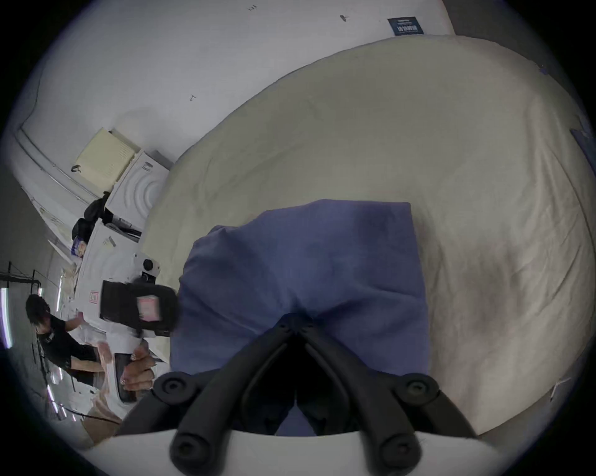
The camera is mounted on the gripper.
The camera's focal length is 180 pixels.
(1) Which is nearest the camera out of the surface at [151, 253] and the surface at [326, 277]?
Solution: surface at [326, 277]
(2) The surface at [373, 327] closer than the surface at [309, 88]?
Solution: Yes.
(3) Which one is closer up, the surface at [213, 204] or the surface at [359, 320]?
Solution: surface at [359, 320]
(4) Taking 0.1 m as the threshold, is the surface at [245, 150] beyond it from the camera?
Solution: Yes.
(5) How far is the surface at [213, 204] to the surface at [309, 88]? (Unit: metres) Digits only.
Solution: 0.361
